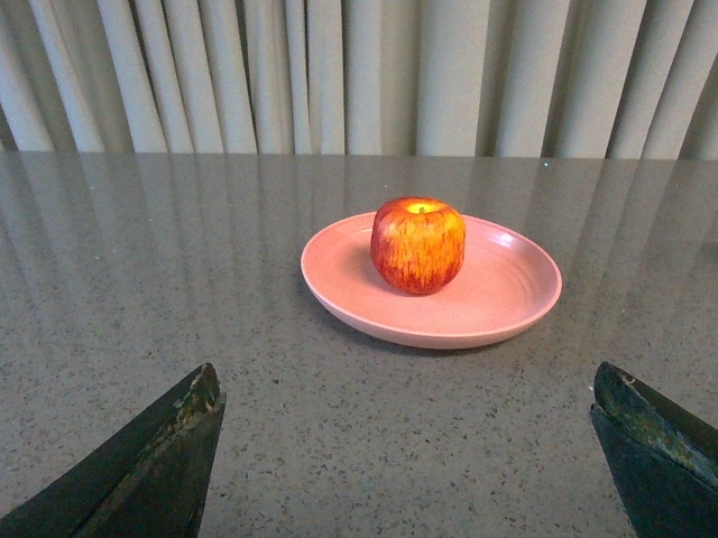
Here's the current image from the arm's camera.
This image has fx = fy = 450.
[request] Of the two, the surface at column 144, row 322 and the surface at column 579, row 30, which is closest to the camera?
[reply] The surface at column 144, row 322.
[request] Find the depth of the apple located at column 417, row 246. Answer in mm.
[reply] About 305 mm.
[request] Where along the depth axis is the plate located at column 505, row 294, counting from the camera (mm)?
[reply] About 339 mm.
[request] How far is the surface at column 693, row 222 from me, looking through this camera (mm)?
[reply] About 496 mm.
[request] distance from camera to the surface at column 396, row 233 (mm)?
[reply] About 308 mm.
[request] Which is at less depth: the surface at column 122, row 183 or the surface at column 293, row 470?
[reply] The surface at column 293, row 470.
[request] The surface at column 494, row 488 — depth (mm)?
[reply] About 204 mm.
